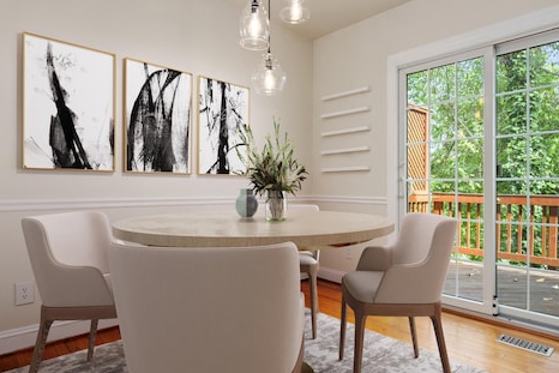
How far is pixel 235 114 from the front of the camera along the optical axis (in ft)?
11.2

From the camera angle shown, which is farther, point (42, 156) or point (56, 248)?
point (42, 156)

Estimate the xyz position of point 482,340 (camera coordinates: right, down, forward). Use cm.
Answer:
(131, 99, 229)

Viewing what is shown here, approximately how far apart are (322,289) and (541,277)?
6.03ft

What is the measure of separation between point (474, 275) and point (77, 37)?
330 cm

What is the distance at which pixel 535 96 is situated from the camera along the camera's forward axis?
8.13ft

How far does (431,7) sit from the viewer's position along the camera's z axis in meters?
3.01

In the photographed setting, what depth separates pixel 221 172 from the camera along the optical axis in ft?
10.8

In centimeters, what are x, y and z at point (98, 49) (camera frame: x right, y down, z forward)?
(-121, -93, 268)

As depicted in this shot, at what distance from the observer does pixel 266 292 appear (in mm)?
897

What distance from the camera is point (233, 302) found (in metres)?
0.88

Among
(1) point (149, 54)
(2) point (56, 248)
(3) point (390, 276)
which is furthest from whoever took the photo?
(1) point (149, 54)

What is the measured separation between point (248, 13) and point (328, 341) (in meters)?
1.94

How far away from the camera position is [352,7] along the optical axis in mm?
3349

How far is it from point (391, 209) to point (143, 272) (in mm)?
2730

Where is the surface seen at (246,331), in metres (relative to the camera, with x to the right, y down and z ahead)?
(-0.08, 0.35, 0.91)

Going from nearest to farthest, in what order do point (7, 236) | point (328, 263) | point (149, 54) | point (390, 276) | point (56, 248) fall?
point (390, 276), point (56, 248), point (7, 236), point (149, 54), point (328, 263)

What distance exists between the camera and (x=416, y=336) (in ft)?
7.10

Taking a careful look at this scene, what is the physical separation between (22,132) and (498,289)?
3347mm

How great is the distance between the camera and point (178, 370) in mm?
932

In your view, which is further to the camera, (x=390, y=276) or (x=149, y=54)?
(x=149, y=54)

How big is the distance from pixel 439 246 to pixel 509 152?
1.56m

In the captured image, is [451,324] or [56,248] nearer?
[56,248]
